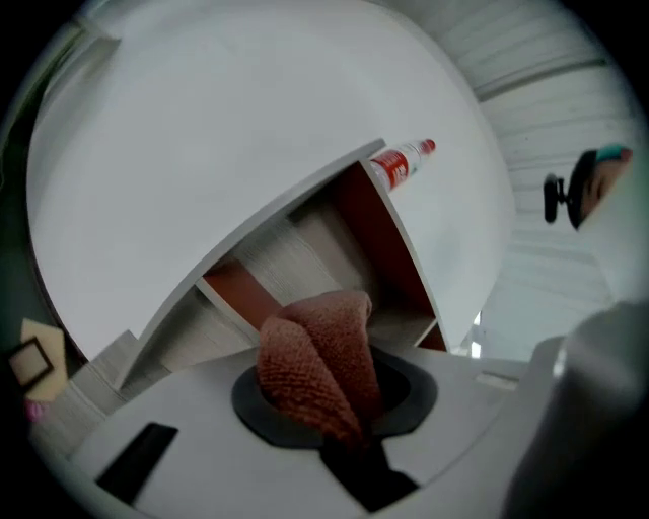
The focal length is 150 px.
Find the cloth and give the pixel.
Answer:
(316, 355)

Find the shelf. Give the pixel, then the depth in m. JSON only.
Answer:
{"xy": [303, 249], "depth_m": 0.286}

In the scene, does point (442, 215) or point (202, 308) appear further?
point (442, 215)

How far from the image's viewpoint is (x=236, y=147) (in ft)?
0.719

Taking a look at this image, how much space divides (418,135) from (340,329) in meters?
0.528

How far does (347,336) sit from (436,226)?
459 millimetres

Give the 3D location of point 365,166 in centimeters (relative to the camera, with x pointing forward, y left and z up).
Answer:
(15.6, -4.5, 10.5)

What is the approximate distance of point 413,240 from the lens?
0.360 m

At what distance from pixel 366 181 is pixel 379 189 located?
0.059 ft

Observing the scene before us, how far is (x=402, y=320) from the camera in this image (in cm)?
28.8

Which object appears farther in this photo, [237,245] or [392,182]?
[392,182]

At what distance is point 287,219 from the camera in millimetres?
268

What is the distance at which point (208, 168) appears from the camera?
21.0 centimetres

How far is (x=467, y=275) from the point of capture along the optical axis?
1.599 ft

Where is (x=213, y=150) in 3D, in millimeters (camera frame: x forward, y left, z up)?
(207, 204, 198)

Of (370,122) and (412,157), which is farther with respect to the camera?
(370,122)

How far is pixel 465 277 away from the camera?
483 mm

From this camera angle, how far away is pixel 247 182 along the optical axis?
9.35 inches

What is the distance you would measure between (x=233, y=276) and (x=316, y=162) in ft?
0.812
